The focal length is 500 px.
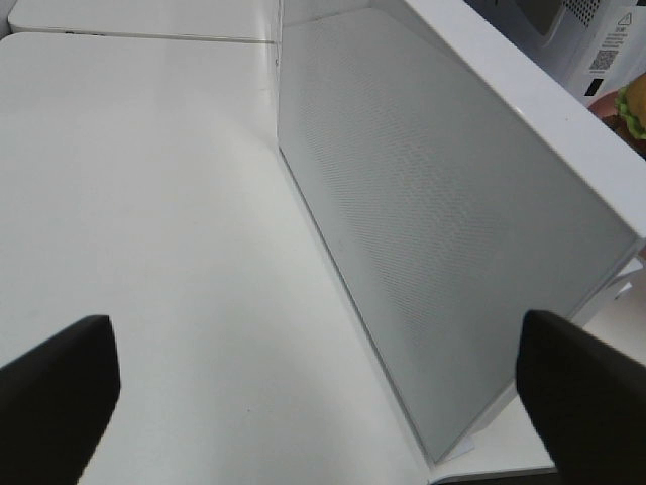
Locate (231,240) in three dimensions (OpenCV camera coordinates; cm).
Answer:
(-8.2, 1.9, 45.8)

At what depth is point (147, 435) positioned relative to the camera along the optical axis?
34.1 cm

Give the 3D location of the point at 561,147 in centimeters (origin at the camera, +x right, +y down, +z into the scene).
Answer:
(8.7, -2.7, 18.3)

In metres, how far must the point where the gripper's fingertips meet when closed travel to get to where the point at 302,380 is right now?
0.271

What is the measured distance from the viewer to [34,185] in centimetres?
48.1

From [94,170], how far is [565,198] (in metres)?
0.451

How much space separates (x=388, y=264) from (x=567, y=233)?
0.535 ft

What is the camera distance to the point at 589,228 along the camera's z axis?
0.175 m

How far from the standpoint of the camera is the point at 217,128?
0.561m

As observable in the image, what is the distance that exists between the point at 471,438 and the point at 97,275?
321 mm

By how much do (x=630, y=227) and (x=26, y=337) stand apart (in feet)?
1.304

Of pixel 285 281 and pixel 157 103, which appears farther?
pixel 157 103

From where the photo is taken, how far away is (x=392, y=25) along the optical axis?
269 millimetres

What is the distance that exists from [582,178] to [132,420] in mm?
319

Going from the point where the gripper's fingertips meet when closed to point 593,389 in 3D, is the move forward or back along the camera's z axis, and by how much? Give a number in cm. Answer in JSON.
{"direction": "back", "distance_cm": 2.7}

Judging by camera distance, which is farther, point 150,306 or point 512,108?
point 150,306

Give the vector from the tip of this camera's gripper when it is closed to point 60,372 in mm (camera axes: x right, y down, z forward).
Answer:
(-49, -3, -26)

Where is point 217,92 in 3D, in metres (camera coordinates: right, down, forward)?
(-0.126, -0.155, 0.606)

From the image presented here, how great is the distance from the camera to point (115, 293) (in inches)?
16.18

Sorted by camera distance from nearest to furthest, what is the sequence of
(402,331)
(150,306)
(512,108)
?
(512,108)
(402,331)
(150,306)

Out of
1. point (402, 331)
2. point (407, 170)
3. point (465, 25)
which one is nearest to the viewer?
point (465, 25)

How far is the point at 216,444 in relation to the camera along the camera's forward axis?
341 mm

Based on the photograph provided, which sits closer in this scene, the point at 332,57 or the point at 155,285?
the point at 332,57

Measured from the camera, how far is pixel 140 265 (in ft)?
1.417

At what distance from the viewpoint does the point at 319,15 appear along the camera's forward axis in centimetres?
36.5

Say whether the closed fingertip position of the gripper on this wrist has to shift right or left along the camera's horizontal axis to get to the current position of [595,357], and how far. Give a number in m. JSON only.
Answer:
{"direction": "right", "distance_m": 0.052}
